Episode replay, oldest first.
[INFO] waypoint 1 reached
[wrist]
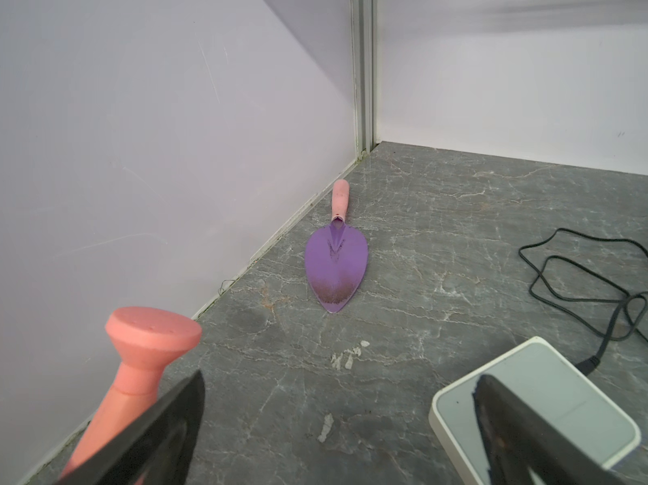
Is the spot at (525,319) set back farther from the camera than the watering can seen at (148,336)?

Yes.

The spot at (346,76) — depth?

Roughly 0.499 m.

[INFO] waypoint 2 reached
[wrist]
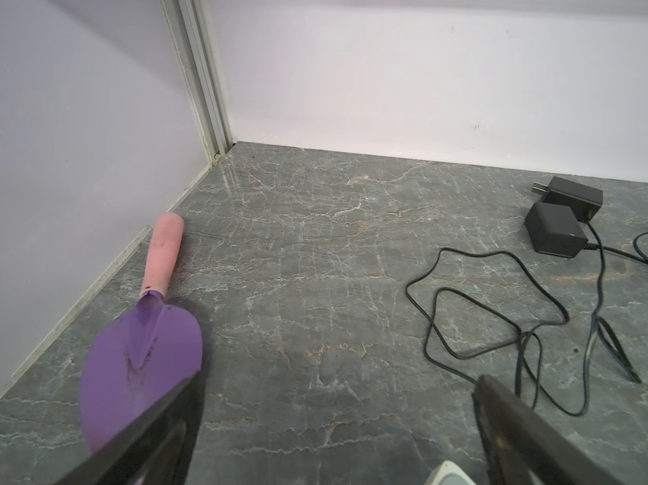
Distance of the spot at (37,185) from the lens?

Roughly 0.239 m.

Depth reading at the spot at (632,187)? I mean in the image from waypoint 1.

Roughly 0.355 m.

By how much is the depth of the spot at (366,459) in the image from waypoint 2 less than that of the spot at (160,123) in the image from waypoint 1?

0.098 m.

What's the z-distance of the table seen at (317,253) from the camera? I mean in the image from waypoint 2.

Roughly 0.276 m.

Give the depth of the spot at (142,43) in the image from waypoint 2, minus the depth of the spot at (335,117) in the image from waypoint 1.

-0.180 m.

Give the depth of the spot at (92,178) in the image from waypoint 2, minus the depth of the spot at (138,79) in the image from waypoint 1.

0.045 m.

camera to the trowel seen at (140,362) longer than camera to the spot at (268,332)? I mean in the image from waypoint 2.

No.

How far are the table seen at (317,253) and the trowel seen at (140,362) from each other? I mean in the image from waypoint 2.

Roughly 0.160 m.

